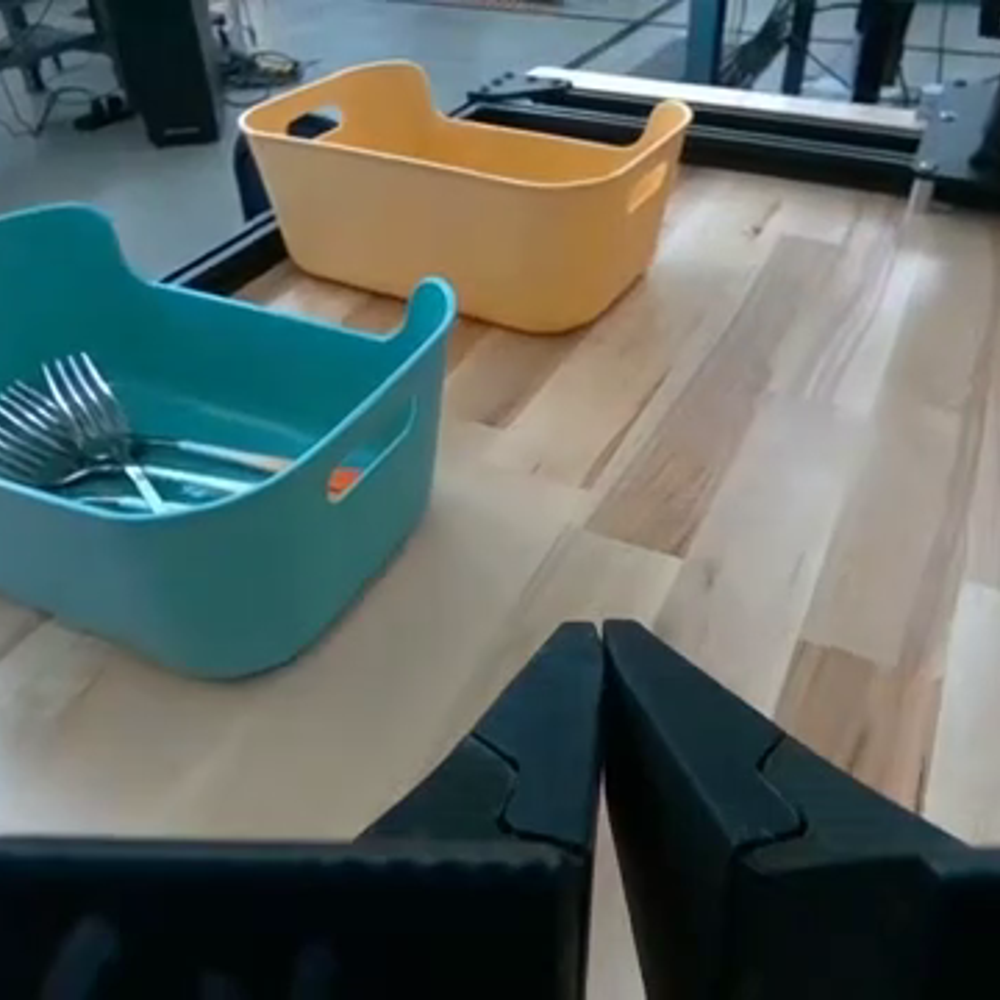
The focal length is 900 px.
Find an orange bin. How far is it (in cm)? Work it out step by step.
Position in the image: (418, 195)
Edges: (260, 167), (659, 224)
Size in the image = sqrt((659 - 260)^2 + (224 - 167)^2) = 403 px
True size: about 19.4 cm
Depth = focal length * true size / size in the image = 900 * 19.4 / 403 = 43.3 cm
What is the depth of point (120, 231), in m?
2.690
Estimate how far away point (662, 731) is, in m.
0.074
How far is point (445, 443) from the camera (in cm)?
36.0
